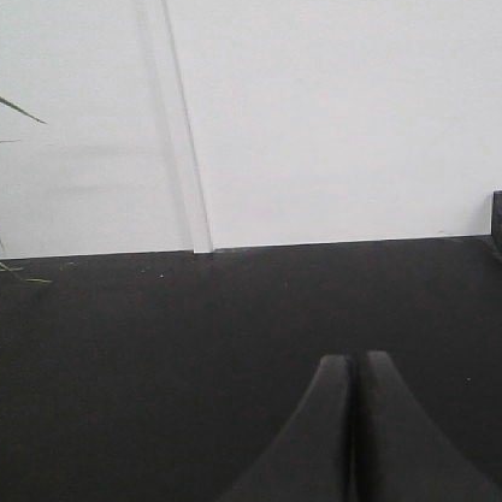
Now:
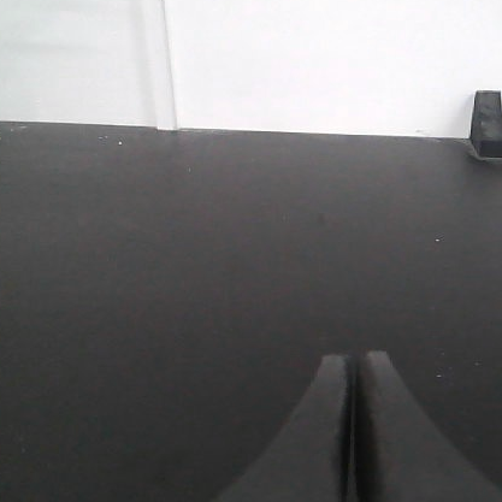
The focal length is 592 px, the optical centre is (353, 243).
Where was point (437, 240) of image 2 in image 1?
[468, 377]
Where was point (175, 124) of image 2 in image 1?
[210, 247]
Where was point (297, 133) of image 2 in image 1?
[325, 244]
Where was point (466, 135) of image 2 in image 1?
[487, 232]
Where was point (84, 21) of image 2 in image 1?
[121, 163]
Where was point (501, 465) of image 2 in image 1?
out of view
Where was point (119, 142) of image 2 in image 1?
[161, 274]
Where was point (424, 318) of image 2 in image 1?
hidden
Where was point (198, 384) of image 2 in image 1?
out of view
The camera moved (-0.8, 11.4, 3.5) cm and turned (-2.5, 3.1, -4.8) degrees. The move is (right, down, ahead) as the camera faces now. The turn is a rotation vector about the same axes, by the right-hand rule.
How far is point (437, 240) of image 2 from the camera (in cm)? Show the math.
Same point in image 1: (468, 377)
Lens distortion: small
With the camera's turn undone = (468, 377) rotated by (2.5, -3.1, 4.8) degrees = (424, 357)
Shift in y = 357 - 240 = 117 px
Pixels from centre = 357 - 243 = 114 px
Depth = (focal length × move down - pixels from centre × move ahead) / shift = (592 × 11.4 - 114 × 3.5) / 117 = (6748.8 - 399) / 117 = 6349.8 / 117 = 54.3 cm
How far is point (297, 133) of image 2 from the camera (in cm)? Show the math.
Same point in image 1: (325, 244)
Lens distortion: small
With the camera's turn undone = (325, 244) rotated by (2.5, -3.1, 4.8) degrees = (294, 214)
Shift in y = 214 - 133 = 81 px
Pixels from centre = 214 - 243 = -29 px
Depth = (focal length × move down - pixels from centre × move ahead) / shift = (592 × 11.4 - (-29) × 3.5) / 81 = (6748.8 - (-101.5)) / 81 = 6850.3 / 81 = 84.6 cm
